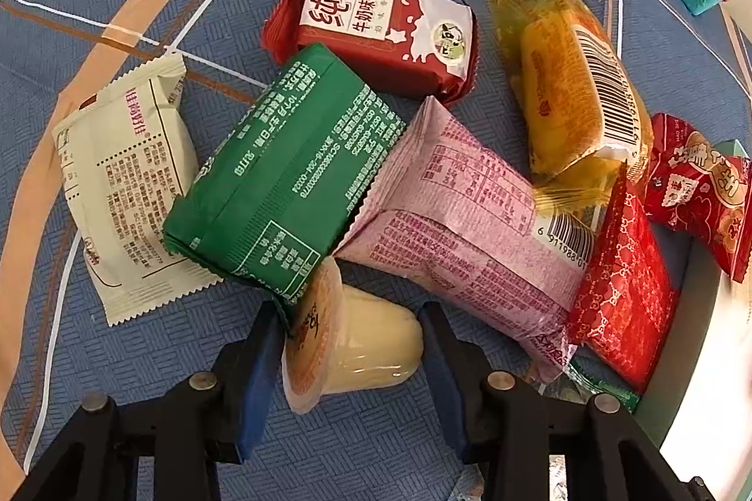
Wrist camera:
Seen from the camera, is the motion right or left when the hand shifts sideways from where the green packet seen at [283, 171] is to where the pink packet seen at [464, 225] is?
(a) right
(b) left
(a)

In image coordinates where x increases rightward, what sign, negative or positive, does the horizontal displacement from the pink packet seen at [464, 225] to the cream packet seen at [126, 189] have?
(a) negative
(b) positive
(a)

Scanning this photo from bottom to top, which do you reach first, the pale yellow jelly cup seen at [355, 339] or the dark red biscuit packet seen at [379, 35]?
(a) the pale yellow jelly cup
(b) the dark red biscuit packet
(a)

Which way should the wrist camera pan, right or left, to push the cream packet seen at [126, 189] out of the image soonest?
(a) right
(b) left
(a)

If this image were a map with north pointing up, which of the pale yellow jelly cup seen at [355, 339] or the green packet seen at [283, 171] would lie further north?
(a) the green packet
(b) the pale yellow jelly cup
(a)

